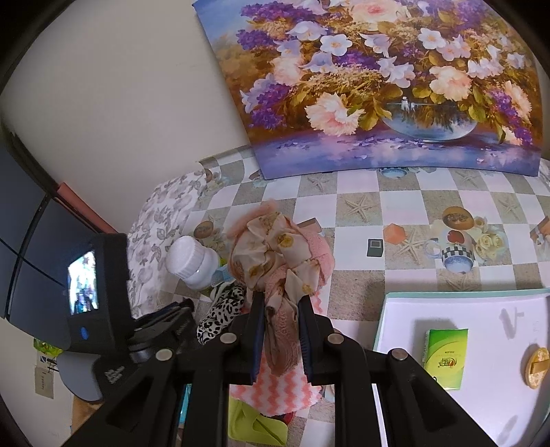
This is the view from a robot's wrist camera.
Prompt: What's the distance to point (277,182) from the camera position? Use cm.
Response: 38.2 cm.

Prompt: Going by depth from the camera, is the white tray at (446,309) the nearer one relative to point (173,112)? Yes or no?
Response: Yes.

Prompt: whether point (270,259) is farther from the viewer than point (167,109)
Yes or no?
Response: No.

